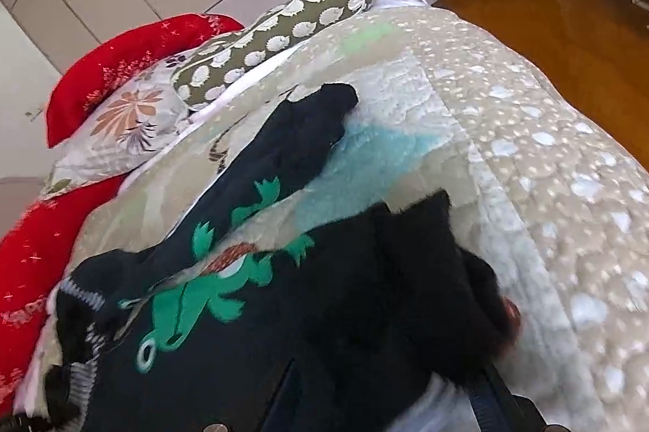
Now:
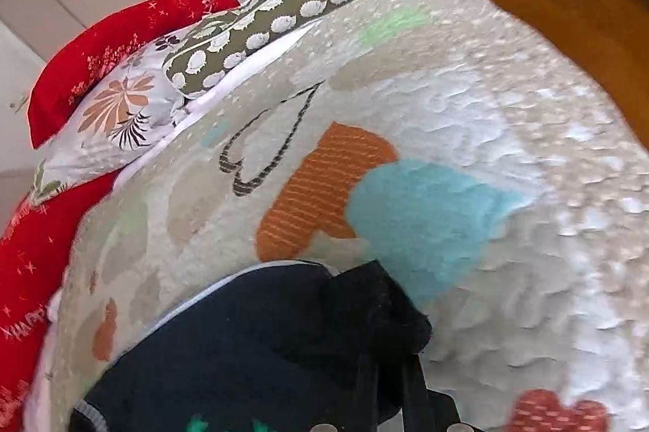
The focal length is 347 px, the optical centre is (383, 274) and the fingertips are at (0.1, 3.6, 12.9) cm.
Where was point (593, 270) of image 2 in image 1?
[499, 184]
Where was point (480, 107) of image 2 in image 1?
[415, 82]
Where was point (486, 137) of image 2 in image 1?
[416, 102]
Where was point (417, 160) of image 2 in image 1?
[359, 125]
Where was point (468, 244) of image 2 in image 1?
[386, 178]
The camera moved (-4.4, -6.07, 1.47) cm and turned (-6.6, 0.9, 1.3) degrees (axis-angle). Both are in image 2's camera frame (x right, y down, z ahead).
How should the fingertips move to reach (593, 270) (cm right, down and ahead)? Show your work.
Same point in image 1: (499, 184)
Lens distortion: noticeable, but triangulation still works here
Without the rotation = (499, 184) rotated by (6.6, -0.9, -1.3) degrees = (495, 138)
Parallax in y = 138 − 270 = -132 px
Pixels from centre = 138 − 274 = -136 px
Depth = (focal length × move down − pixels from centre × move ahead) / parallax = (347 × (-6.07) − (-136) × 1.47) / (-132) = (-2106.29 − (-199.92)) / (-132) = -1906.37 / (-132) = 14.4 cm
Right of the camera ≈ 10.0 cm
Down from the camera ≈ -0.2 cm
From the fingertips = (right, down, depth) − fingertips = (10.0, -0.2, 14.4) − (0.1, 3.6, 12.9) = (9.9, -3.8, 1.5) cm
Would the fingertips close on that exact spot? no
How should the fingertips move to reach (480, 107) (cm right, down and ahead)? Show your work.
Same point in image 1: (415, 82)
Lens distortion: too large to triangulate
Estimated depth ≈ 19.1 cm
Right of the camera ≈ 6.1 cm
Down from the camera ≈ -10.4 cm
From the fingertips = (right, down, depth) − fingertips = (6.1, -10.4, 19.1) − (0.1, 3.6, 12.9) = (6.0, -14.0, 6.2) cm
Would the fingertips close on that exact spot? no
